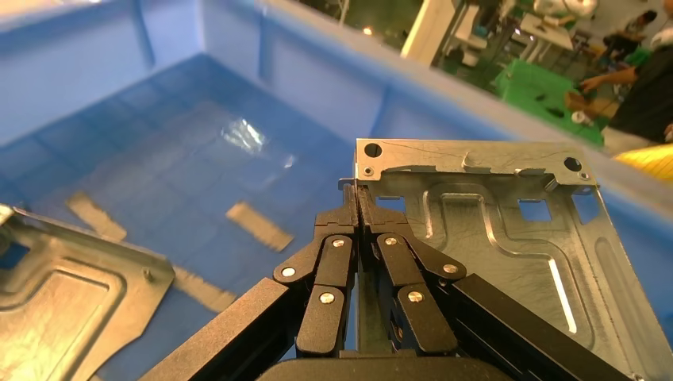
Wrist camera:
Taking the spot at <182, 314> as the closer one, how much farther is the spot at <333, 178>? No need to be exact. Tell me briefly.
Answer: 9 cm.
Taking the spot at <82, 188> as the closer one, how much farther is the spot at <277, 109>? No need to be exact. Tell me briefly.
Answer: 9 cm.
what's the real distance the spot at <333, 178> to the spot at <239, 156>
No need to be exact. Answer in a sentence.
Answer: My estimate is 8 cm.
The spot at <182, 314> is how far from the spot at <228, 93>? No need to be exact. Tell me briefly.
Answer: About 21 cm apart.
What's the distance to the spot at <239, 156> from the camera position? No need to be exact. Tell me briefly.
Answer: Estimated at 29 cm.
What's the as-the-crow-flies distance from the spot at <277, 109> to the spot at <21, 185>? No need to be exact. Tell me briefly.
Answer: About 20 cm.
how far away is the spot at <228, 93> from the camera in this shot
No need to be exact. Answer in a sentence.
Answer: I'd say 33 cm.
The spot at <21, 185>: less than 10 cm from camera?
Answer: no
